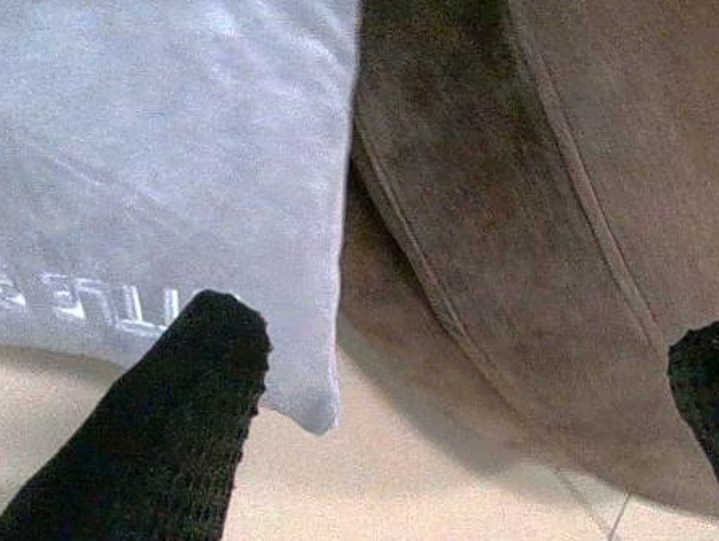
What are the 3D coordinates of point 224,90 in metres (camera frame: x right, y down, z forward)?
(-0.049, -0.066, 0.248)

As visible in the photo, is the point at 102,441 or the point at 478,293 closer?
the point at 102,441

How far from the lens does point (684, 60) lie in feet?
0.814

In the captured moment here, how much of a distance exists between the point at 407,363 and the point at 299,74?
1.027 ft

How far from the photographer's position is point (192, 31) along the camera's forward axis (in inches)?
9.56

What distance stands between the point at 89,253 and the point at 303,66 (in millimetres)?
108

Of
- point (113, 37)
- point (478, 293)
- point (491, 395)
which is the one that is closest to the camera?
point (113, 37)

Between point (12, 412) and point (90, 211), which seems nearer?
point (90, 211)

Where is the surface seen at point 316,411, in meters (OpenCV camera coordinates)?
(-0.020, 0.066, 0.300)

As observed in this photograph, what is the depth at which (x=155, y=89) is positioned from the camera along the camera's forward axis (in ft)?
0.792

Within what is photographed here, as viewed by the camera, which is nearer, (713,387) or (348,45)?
(713,387)

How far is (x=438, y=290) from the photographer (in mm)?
398

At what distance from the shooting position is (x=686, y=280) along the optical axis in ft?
0.909

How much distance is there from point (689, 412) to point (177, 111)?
0.206 metres

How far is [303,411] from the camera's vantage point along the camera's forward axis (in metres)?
0.300

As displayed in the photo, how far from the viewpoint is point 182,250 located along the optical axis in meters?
0.254

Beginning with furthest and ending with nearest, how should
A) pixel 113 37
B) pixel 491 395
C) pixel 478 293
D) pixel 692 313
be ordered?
pixel 491 395, pixel 478 293, pixel 692 313, pixel 113 37

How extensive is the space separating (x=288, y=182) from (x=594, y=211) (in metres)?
0.133

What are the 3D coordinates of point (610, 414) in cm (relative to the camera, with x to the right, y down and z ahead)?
(14.6, 8.4, 36.2)

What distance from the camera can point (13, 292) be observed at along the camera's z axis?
27.3 centimetres

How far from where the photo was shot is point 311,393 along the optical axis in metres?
0.294

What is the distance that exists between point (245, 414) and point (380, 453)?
56.6cm

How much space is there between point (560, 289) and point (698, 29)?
0.130m
